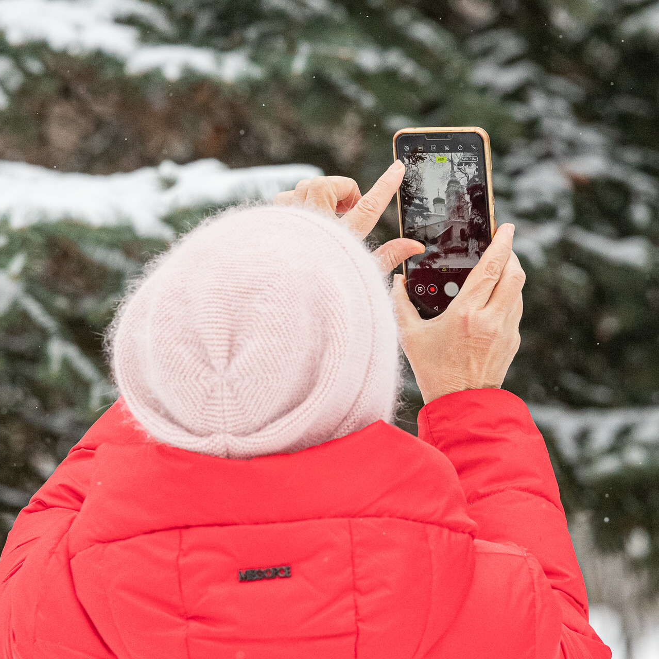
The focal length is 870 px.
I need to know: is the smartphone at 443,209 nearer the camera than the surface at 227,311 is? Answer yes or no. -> No
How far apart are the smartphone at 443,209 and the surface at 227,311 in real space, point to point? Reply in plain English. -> That's roughly 313 millimetres.
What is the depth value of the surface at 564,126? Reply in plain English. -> It's roughly 929 millimetres from the lens.
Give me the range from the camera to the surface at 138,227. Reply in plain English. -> Maybe 832 millimetres.
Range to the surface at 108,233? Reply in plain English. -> Roughly 827 millimetres.
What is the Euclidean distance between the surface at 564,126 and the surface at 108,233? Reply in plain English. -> Looks like 481 millimetres.
